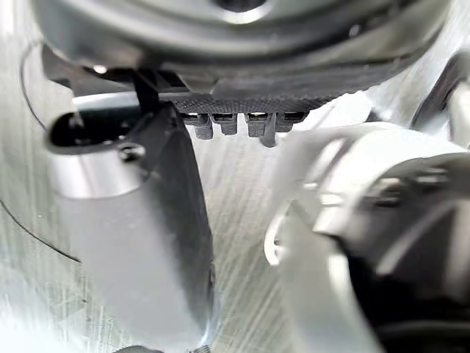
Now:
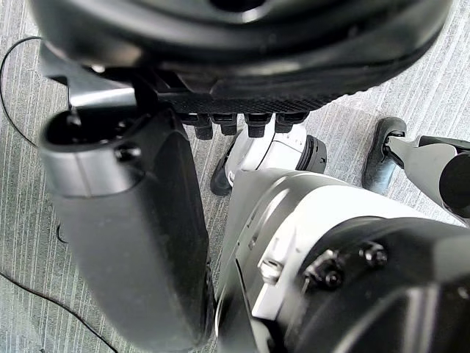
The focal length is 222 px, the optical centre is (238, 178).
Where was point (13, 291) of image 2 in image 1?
[57, 257]
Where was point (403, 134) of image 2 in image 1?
hidden
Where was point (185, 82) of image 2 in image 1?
on the gripper
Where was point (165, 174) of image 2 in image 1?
on the gripper
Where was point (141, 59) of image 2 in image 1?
on the gripper
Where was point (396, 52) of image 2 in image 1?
on the gripper
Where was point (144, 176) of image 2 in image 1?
on the gripper
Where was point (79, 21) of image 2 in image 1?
on the gripper
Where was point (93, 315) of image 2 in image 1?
hidden
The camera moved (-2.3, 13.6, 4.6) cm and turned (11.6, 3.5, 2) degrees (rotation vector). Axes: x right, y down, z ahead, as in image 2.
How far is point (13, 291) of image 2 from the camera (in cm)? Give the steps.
Match in image 1: (57, 257)
Lens distortion: too large to triangulate
Estimated depth ≈ 69.9 cm
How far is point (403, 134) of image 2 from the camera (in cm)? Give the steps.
Match in image 1: hidden, so can't triangulate
Estimated depth ≈ 55.1 cm
